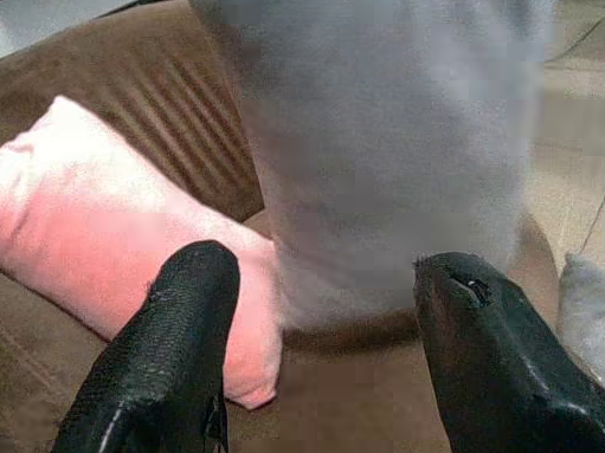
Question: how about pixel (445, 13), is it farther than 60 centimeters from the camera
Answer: no

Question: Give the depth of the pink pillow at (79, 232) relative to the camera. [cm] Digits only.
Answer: 46.5

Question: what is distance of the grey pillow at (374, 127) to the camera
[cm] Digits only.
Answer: 32.7

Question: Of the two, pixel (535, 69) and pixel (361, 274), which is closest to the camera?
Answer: pixel (535, 69)

